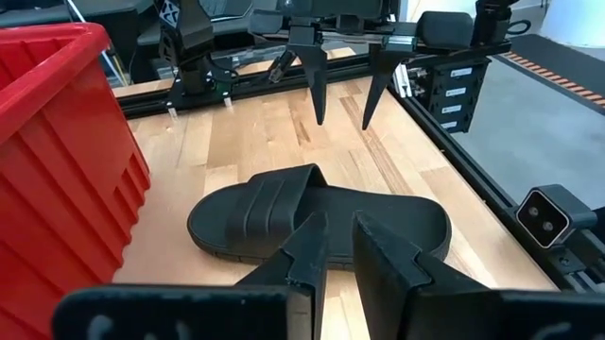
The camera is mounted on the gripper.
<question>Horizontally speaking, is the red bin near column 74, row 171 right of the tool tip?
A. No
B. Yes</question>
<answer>A. No</answer>
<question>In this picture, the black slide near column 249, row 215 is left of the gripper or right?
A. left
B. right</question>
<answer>A. left</answer>
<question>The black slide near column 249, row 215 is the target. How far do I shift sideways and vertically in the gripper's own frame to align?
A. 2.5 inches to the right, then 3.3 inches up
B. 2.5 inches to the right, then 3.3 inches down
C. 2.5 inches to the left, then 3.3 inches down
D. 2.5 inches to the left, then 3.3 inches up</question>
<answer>C. 2.5 inches to the left, then 3.3 inches down</answer>
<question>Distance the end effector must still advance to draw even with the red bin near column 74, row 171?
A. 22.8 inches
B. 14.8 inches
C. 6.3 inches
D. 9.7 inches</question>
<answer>C. 6.3 inches</answer>
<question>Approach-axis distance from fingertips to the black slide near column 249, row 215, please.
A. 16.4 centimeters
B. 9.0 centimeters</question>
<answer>A. 16.4 centimeters</answer>
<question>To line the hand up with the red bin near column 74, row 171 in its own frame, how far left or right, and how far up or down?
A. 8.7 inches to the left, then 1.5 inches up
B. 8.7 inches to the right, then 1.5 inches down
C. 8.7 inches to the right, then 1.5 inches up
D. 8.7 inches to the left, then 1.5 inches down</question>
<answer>D. 8.7 inches to the left, then 1.5 inches down</answer>
